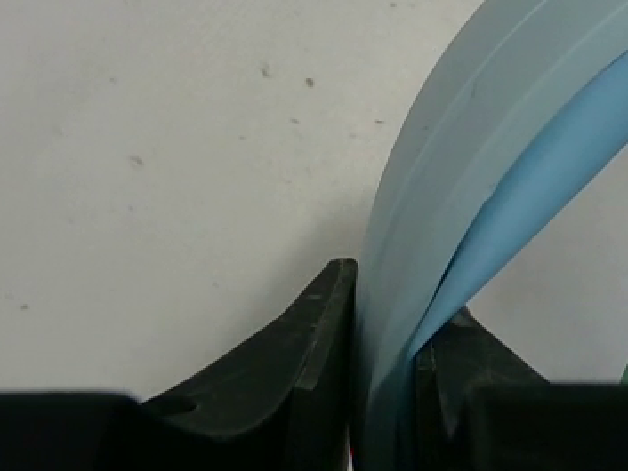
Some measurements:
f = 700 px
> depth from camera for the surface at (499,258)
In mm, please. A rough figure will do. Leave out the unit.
102
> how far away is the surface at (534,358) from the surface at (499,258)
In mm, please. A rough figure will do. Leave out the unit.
327
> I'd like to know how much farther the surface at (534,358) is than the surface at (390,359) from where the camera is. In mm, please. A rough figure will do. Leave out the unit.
301
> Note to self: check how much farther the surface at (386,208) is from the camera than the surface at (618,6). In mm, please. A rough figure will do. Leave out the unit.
23
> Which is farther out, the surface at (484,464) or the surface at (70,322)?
surface at (70,322)
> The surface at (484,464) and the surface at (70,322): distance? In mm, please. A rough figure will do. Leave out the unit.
398
